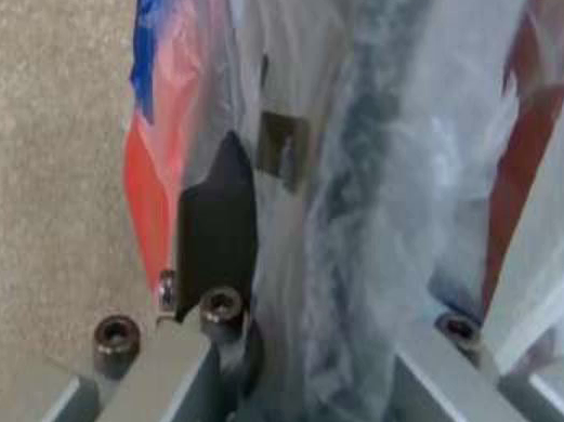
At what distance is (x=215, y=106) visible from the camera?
0.417ft

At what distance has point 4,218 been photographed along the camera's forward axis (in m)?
0.408

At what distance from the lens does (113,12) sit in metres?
0.474

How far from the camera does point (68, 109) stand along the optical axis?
17.42 inches

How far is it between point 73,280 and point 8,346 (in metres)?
0.062

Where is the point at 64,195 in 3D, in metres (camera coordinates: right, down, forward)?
(-0.185, -0.010, 0.427)

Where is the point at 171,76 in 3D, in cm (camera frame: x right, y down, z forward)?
(-2.9, -2.7, 13.6)

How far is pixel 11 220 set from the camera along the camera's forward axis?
409 mm

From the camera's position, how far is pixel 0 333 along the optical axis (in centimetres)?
39.0

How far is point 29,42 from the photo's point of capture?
444 mm

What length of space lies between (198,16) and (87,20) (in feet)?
1.262

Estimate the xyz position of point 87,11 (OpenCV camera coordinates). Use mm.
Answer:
(-183, -141, 467)

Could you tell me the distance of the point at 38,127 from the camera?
0.431m

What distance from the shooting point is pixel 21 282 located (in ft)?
1.320
